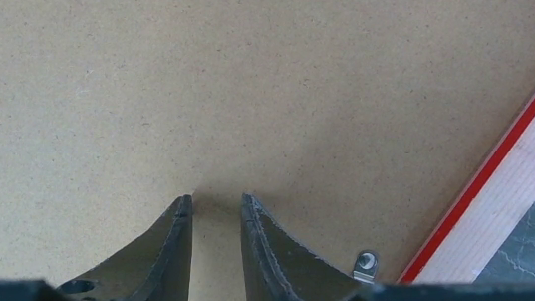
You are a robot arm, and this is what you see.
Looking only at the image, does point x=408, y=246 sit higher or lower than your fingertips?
In the image, point x=408, y=246 appears lower than the fingertips.
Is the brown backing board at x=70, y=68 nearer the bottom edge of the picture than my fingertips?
No.
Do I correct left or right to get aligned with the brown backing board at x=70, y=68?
Left, no doubt.
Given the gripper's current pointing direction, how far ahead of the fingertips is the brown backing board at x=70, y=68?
0.042 meters from the fingertips.
